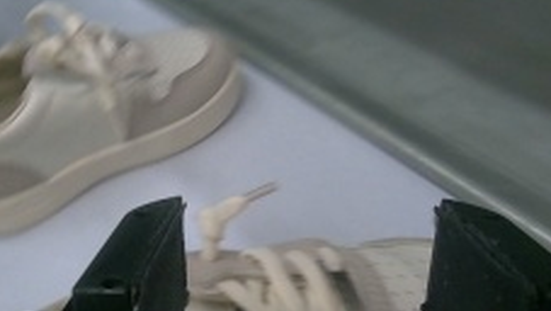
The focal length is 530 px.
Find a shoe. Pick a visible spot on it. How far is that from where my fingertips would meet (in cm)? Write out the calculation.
Where the fingertips would meet: at (298, 246), depth ~ 11.2 cm
Shoe: at (88, 100), depth ~ 22.8 cm
Ahead = object depth - fingertip depth = 22.8 - 11.2 = 11.6 cm
Right of the fingertips ~ -8.1 cm
Down from the fingertips ~ -5.6 cm
Distance = sqrt(ahead**2 + right**2 + down**2) = sqrt(11.6**2 + (-8.1)**2 + (-5.6)**2) = 15.2 cm
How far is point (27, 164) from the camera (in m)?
0.228
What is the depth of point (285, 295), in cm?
14.8
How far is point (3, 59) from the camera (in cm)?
24.5
